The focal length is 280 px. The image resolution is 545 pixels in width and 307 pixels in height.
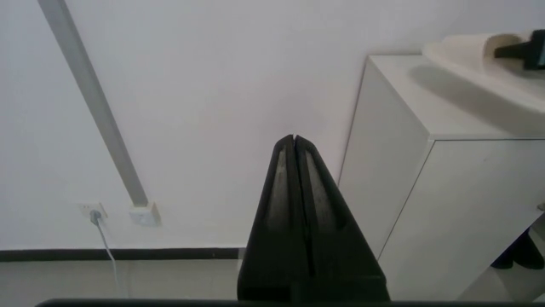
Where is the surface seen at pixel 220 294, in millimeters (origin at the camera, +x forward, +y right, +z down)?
(942, -172, 467)

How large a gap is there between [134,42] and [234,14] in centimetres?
19.5

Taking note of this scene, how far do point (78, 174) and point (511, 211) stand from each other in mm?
940

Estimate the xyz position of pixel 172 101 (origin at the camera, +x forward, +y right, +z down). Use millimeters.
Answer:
(599, -212, -120)

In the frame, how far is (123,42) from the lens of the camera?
516mm

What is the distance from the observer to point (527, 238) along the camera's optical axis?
69.2cm

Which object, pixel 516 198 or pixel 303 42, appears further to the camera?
pixel 303 42

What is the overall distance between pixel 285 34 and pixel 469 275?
624 mm

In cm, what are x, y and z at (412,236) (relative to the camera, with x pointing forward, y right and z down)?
(45.5, 23.3, 13.1)

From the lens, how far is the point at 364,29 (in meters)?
0.51

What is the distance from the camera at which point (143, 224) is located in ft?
2.79

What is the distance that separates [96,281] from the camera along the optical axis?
979 mm

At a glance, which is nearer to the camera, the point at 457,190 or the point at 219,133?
the point at 457,190

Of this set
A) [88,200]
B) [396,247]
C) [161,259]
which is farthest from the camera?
[161,259]

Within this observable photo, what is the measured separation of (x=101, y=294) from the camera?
915mm

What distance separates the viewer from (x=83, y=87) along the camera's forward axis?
1.823 ft

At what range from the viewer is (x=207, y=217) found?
0.87 metres

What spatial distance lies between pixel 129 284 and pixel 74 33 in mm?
833

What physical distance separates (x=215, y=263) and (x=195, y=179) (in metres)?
0.42

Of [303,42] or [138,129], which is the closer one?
[303,42]

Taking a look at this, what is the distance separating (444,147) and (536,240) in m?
0.64

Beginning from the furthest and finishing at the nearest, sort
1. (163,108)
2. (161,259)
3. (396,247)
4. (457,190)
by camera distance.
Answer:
1. (161,259)
2. (163,108)
3. (396,247)
4. (457,190)

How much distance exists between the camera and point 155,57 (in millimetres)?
535
